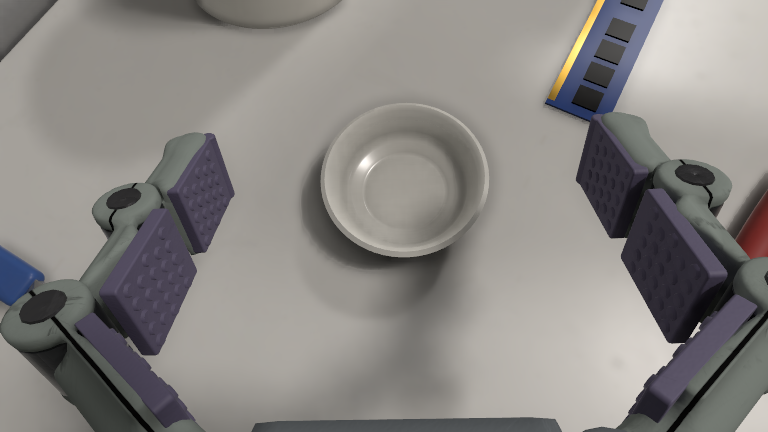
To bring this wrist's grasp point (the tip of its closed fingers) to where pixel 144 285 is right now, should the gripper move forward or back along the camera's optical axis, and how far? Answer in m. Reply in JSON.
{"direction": "back", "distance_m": 0.042}

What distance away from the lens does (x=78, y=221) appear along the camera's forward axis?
222mm

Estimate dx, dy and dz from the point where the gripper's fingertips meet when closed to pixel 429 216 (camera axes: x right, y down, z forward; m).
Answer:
(0.015, 0.019, 0.065)

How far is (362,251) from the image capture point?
208 mm

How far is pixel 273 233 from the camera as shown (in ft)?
0.700

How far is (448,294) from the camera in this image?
199mm

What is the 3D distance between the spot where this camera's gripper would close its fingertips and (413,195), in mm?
70

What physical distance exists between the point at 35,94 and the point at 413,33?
0.673ft

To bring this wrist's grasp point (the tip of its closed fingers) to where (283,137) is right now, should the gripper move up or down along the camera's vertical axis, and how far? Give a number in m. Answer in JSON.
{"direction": "up", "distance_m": 0.021}

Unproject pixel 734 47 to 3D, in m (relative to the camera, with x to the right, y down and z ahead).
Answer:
(0.175, -0.084, 0.230)

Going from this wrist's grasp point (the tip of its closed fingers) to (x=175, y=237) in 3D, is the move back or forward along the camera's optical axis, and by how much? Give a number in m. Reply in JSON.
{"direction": "back", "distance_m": 0.027}

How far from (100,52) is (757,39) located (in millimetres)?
344

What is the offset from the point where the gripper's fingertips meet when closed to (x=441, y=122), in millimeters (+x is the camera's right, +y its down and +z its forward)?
(20, -22, 63)

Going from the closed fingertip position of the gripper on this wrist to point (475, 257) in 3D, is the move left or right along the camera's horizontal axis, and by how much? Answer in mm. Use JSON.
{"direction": "right", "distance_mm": 35}

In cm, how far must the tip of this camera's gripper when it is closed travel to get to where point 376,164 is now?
7.6

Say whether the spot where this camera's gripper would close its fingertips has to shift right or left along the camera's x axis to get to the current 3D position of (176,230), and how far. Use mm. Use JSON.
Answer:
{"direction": "left", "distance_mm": 55}

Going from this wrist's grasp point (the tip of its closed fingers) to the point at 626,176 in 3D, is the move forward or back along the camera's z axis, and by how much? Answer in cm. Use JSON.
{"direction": "back", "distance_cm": 2.9}

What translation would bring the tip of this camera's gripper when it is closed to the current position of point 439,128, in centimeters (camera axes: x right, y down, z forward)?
(2.0, -2.0, 6.6)

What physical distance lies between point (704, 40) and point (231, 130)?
24.2 centimetres

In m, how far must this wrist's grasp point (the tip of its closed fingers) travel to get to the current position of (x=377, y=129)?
0.073
